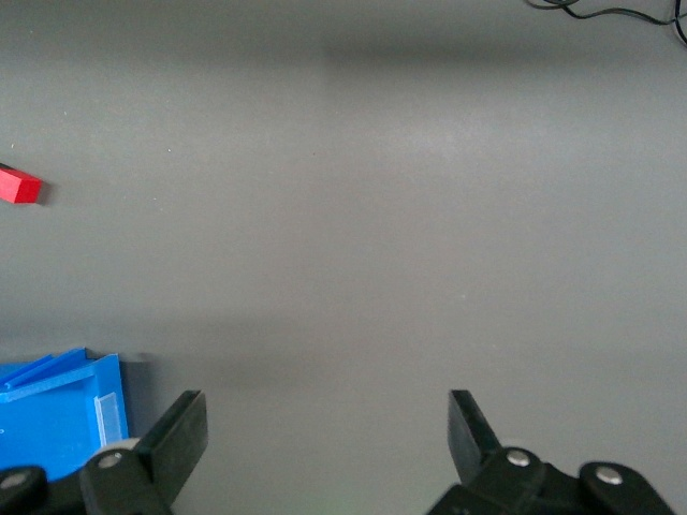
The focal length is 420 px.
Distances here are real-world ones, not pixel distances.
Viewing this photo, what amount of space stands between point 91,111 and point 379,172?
39.7 centimetres

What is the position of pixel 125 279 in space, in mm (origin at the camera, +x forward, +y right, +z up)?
(589, -315, -29)

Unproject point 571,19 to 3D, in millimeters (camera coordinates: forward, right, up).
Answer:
(530, 291, 309)

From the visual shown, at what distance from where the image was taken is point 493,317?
592mm

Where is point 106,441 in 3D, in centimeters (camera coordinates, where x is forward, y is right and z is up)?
(54.2, -31.6, -24.1)

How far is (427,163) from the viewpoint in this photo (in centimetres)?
56.1

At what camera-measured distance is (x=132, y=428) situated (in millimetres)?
621

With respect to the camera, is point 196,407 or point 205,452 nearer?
point 196,407

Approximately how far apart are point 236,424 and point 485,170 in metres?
0.52

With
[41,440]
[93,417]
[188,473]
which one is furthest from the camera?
[41,440]

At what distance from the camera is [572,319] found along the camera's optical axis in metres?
0.59

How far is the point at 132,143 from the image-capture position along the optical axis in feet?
1.84

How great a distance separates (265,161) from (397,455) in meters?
0.47

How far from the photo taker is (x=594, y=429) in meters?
0.62

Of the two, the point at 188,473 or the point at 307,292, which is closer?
the point at 188,473

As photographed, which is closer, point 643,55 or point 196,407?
point 196,407

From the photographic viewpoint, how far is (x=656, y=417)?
613mm

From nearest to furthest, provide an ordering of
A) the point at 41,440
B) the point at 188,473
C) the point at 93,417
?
the point at 188,473
the point at 93,417
the point at 41,440

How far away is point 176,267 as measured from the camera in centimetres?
58.6

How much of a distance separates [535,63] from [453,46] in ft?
0.36

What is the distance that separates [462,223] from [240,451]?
0.47 meters

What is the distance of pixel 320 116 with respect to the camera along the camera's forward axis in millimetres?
553

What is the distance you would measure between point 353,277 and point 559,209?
29.9 cm
